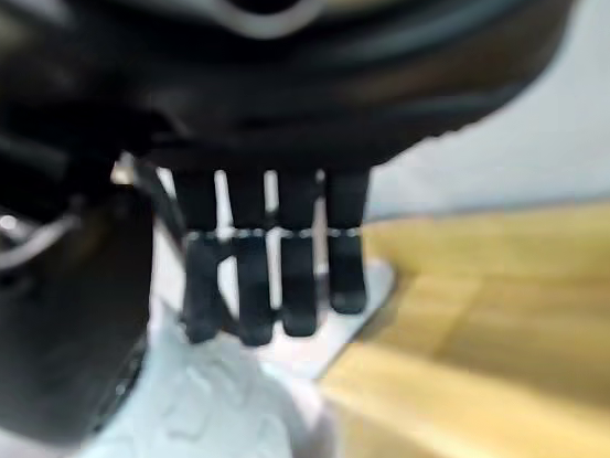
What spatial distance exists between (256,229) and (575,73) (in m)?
0.360

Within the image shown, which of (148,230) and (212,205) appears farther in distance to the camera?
(212,205)

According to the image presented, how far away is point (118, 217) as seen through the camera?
0.063 metres

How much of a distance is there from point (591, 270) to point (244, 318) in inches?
14.37

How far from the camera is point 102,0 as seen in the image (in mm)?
42

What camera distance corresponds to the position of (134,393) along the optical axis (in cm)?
9.0

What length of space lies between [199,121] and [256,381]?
98 mm

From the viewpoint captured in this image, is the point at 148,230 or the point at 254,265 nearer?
the point at 148,230

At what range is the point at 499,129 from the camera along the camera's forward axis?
37.6cm

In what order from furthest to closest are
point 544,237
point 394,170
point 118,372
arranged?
point 394,170, point 544,237, point 118,372

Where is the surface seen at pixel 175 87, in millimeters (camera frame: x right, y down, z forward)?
(-21, -23, 52)

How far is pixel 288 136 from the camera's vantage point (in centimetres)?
6.5

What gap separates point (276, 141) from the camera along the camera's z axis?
2.60 inches

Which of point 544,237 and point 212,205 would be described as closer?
point 212,205

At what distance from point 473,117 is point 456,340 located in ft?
1.028

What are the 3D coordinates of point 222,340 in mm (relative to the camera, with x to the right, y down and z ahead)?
(-30, 40, 118)

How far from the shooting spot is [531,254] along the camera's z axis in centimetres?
36.5

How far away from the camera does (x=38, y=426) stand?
68mm

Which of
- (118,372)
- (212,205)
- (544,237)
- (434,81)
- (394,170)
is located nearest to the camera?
(434,81)

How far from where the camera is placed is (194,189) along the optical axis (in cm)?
9.9

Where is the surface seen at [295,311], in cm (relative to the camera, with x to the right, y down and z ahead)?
(-0.3, 2.6, 10.4)
